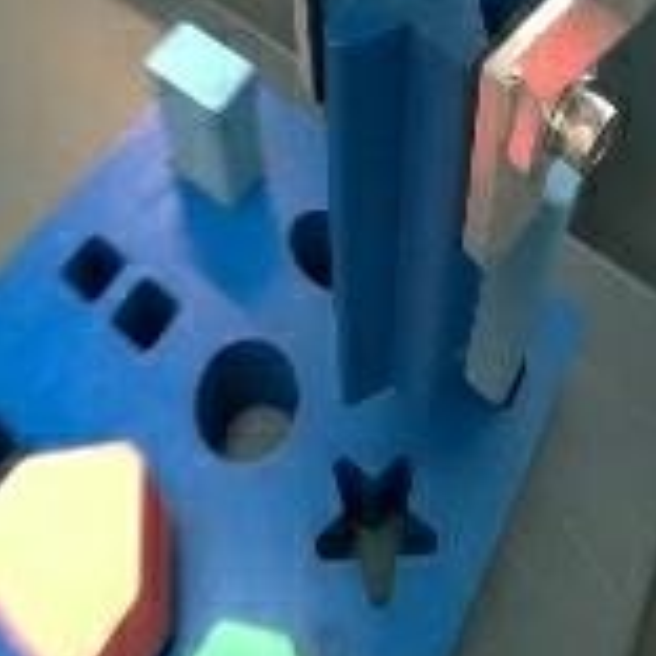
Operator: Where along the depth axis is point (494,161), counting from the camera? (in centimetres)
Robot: I'd say 11.1 cm.
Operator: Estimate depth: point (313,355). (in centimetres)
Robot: I'd say 28.6 cm.
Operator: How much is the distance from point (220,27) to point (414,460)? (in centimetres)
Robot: ~28.1 cm
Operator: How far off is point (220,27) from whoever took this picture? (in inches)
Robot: Estimated at 17.3 in.
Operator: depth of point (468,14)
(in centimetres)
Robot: 11.3 cm.
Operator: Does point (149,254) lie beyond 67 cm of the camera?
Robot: no
